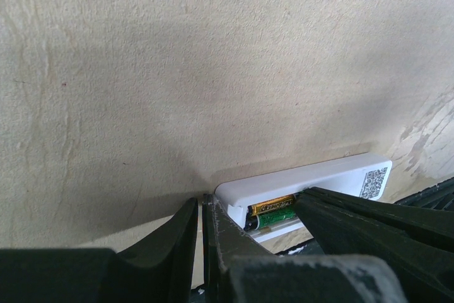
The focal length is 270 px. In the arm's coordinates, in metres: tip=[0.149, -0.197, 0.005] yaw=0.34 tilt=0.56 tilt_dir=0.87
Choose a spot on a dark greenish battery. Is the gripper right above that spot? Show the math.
Dark greenish battery: at (259, 221)
Spot straight below the gripper: (201, 195)
Error right in the image ≈ 0.028 m
Error up in the image ≈ -0.016 m
Image right, in the arm's axes = (cos(yaw), sin(yaw)) = (cos(0.34), sin(0.34)) = (0.943, 0.333)
Image up, in the arm's axes = (-sin(yaw), cos(yaw)) = (-0.333, 0.943)
Move = error right · image right + error up · image up = 0.028 · (0.943, 0.333) + (-0.016) · (-0.333, 0.943) = (0.032, -0.006) m
Goal = tip + move = (0.149, -0.197) + (0.032, -0.006) = (0.181, -0.203) m
Distance to move = √(0.032² + (-0.006)²) = 0.033 m
Lined up (within 0.02 m)? 0.033 ≥ 0.02, so no
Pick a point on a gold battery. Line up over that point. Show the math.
Gold battery: at (277, 203)
Spot straight below the gripper: (201, 195)
Error right in the image ≈ 0.041 m
Error up in the image ≈ -0.009 m
Image right, in the arm's axes = (cos(yaw), sin(yaw)) = (cos(0.34), sin(0.34)) = (0.943, 0.333)
Image up, in the arm's axes = (-sin(yaw), cos(yaw)) = (-0.333, 0.943)
Move = error right · image right + error up · image up = 0.041 · (0.943, 0.333) + (-0.009) · (-0.333, 0.943) = (0.042, 0.005) m
Goal = tip + move = (0.149, -0.197) + (0.042, 0.005) = (0.191, -0.192) m
Distance to move = √(0.042² + 0.005²) = 0.042 m
Lined up before the move (within 0.02 m)? 0.042 ≥ 0.02, so no
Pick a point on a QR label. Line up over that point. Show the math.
QR label: at (374, 178)
Spot straight below the gripper: (201, 195)
Error right in the image ≈ 0.136 m
Error up in the image ≈ -0.024 m (as if seen from straight overhead; perspective puts the point's pixel above the landing spot)
Image right, in the arm's axes = (cos(yaw), sin(yaw)) = (cos(0.34), sin(0.34)) = (0.943, 0.333)
Image up, in the arm's axes = (-sin(yaw), cos(yaw)) = (-0.333, 0.943)
Move = error right · image right + error up · image up = 0.136 · (0.943, 0.333) + (-0.024) · (-0.333, 0.943) = (0.136, 0.023) m
Goal = tip + move = (0.149, -0.197) + (0.136, 0.023) = (0.285, -0.174) m
Distance to move = √(0.136² + 0.023²) = 0.138 m
Lined up before the move (within 0.02 m)? 0.138 ≥ 0.02, so no
